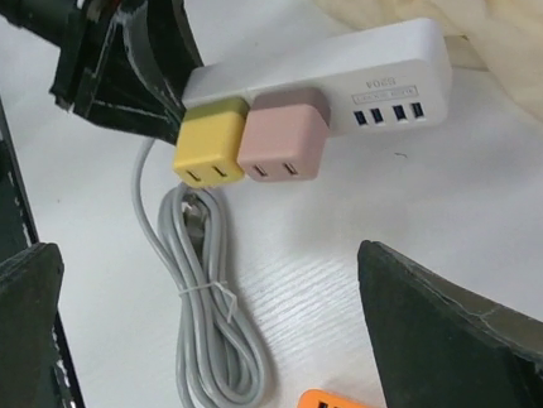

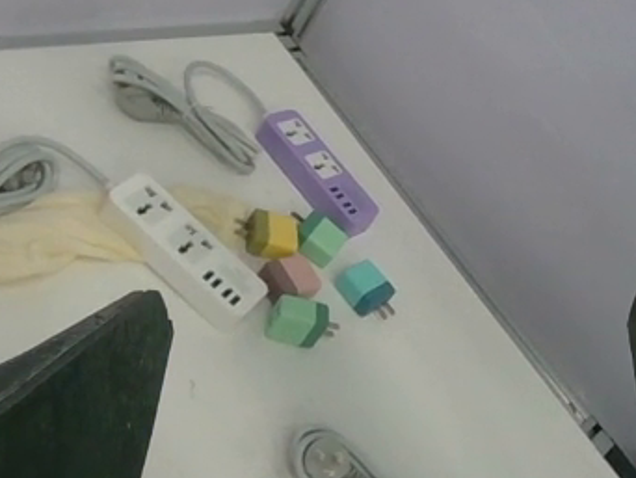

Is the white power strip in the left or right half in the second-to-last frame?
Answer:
right
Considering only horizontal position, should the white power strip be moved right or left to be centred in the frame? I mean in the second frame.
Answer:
right
